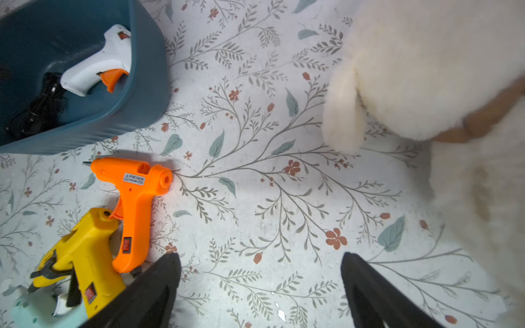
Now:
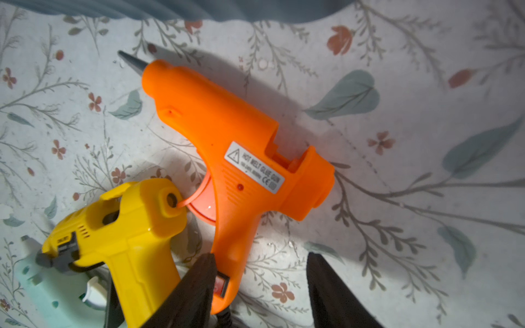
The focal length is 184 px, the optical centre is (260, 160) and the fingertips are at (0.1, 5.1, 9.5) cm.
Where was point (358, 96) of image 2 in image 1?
[175, 142]
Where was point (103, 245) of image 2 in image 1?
[70, 247]
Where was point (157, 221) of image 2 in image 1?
[97, 222]
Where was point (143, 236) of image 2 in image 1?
[90, 230]
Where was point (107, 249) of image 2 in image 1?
[72, 249]
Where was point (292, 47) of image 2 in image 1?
[150, 134]
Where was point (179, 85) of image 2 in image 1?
[104, 160]
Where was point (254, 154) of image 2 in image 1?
[133, 173]
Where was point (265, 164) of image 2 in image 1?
[137, 175]
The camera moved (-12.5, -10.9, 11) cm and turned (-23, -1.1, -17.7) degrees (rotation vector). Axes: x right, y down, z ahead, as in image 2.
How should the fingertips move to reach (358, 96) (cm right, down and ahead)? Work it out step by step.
In image 1: (175, 142)
Lens distortion: small
Corrected for the turn = (175, 142) rotated by (23, 1.1, 17.7) degrees = (189, 31)
Disparity in x = 189 - 358 = -169 px
Pixels from centre = 189 - 260 = -71 px
Depth = (focal length * move right - pixels from centre * move ahead) / disparity = (184 * (-12.5) - (-71) * 11) / (-169) = (-2300 - (-781)) / (-169) = -1519 / (-169) = 9.0 cm
Right of the camera: about 4.8 cm
Down from the camera: about -2.9 cm
Offset = (right, down, depth) - fingertips = (4.8, -2.9, 9.0) - (0.1, 5.1, 9.5) = (4.7, -8.0, -0.5) cm
Would closing now pinch that exact spot? no
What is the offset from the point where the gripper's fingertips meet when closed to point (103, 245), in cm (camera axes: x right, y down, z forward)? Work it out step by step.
In image 1: (70, 247)
Lens distortion: small
Corrected for the turn = (70, 247) rotated by (23, 1.1, 17.7) degrees = (79, 112)
Disparity in y = 112 - 245 = -133 px
Pixels from centre = 112 - 160 = -48 px
Depth = (focal length * move down - pixels from centre * move ahead) / disparity = (184 * (-10.9) - (-48) * 11) / (-133) = (-2005.6 - (-528)) / (-133) = -1477.6 / (-133) = 11.1 cm
Right of the camera: about -9.5 cm
Down from the camera: about 4.8 cm
Offset = (right, down, depth) - fingertips = (-9.5, 4.8, 11.1) - (0.1, 5.1, 9.5) = (-9.6, -0.3, 1.6) cm
Would closing now pinch that exact spot? no
